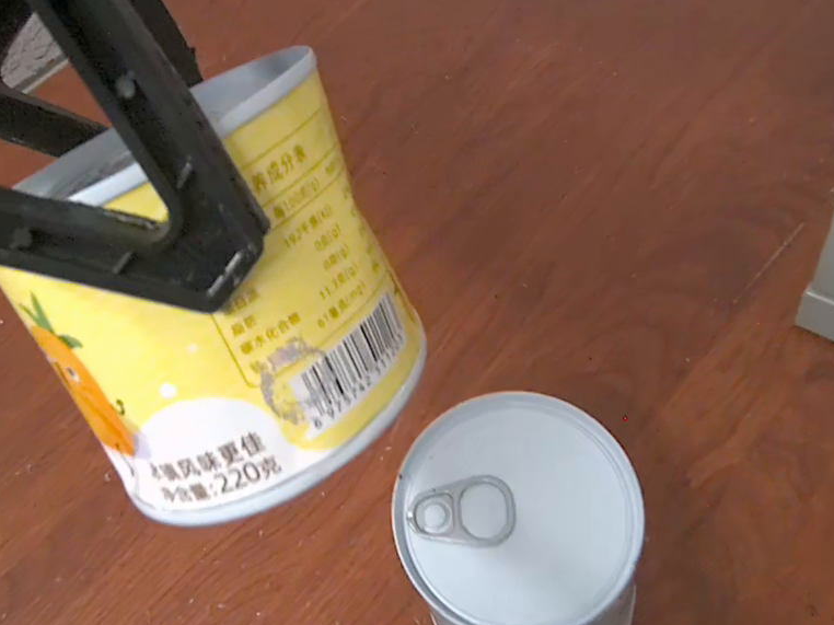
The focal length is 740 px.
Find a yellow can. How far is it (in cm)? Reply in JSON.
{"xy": [233, 402], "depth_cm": 13.1}
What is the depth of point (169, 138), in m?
0.107
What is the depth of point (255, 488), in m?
0.137
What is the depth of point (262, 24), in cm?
55.8
